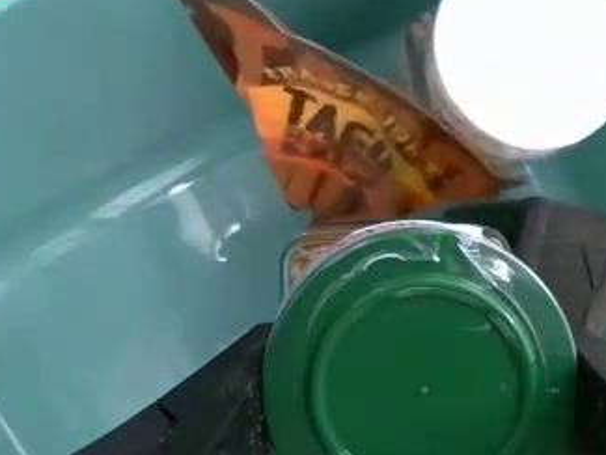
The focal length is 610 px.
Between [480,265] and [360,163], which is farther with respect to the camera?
[360,163]

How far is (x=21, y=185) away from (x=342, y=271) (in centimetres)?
14.4

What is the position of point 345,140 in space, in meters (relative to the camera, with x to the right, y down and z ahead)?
(0.011, -0.021, 0.146)

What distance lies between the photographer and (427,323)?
80mm

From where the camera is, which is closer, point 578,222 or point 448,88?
point 448,88

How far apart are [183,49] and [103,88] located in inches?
0.89

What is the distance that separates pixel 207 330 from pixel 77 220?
0.206 feet

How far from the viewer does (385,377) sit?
0.080 metres

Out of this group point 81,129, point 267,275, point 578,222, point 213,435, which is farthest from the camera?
point 267,275

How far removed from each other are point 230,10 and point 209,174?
0.357 ft

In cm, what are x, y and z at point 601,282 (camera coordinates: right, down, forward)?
(7.9, 1.5, 15.4)

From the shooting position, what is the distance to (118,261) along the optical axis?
234 millimetres

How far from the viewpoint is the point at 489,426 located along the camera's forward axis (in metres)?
0.079

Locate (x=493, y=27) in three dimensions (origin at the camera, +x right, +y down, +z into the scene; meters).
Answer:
(0.041, -0.043, 0.129)

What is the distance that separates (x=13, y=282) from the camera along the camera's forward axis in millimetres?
234

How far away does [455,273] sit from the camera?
8.0 centimetres

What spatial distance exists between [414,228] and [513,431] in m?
0.031

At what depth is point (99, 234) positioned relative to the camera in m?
0.235

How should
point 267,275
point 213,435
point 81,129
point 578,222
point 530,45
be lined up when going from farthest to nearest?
1. point 267,275
2. point 81,129
3. point 578,222
4. point 530,45
5. point 213,435

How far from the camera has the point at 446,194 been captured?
152 mm

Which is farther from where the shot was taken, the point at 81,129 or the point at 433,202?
the point at 81,129

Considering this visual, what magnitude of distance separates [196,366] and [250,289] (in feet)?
0.116

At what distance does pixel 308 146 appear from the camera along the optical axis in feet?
0.492
